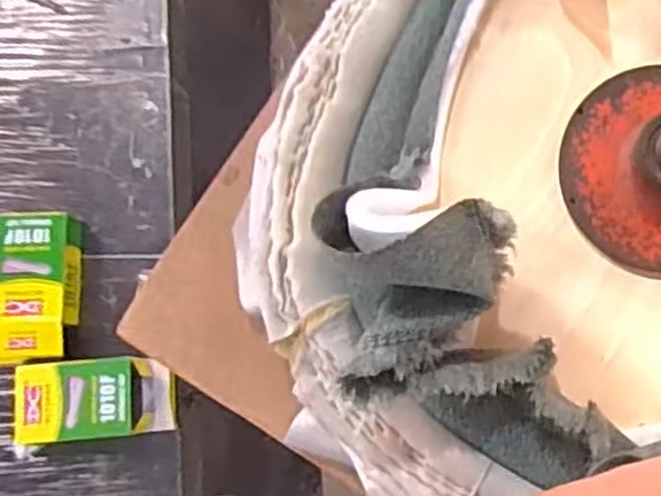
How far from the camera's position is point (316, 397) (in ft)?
1.798

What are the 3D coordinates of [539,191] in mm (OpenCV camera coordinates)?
(147, -40, 534)

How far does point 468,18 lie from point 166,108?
1.472 feet

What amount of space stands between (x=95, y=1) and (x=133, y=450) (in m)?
0.490

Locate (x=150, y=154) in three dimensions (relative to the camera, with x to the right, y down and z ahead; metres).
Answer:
(-0.180, -0.100, 0.906)

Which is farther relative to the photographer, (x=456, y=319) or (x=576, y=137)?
(x=576, y=137)

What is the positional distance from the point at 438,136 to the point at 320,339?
0.161m

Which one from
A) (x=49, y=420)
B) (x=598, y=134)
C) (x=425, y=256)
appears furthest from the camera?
(x=49, y=420)

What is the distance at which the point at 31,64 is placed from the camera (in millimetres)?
939

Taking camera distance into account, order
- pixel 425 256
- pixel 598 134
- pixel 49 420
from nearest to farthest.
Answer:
pixel 425 256
pixel 598 134
pixel 49 420

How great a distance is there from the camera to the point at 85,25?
947 millimetres

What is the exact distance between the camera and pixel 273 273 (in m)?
0.564

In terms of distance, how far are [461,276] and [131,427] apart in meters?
0.517

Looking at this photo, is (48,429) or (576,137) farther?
(48,429)

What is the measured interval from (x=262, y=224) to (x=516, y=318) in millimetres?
193

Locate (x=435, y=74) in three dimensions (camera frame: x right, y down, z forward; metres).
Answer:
(0.076, -0.123, 0.556)

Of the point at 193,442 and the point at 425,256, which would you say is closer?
the point at 425,256

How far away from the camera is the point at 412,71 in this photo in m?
0.566

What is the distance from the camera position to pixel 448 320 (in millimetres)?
460

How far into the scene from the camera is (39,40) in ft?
3.145

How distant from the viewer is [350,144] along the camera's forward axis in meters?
0.577

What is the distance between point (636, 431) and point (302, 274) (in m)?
0.247

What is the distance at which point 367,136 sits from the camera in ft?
1.855
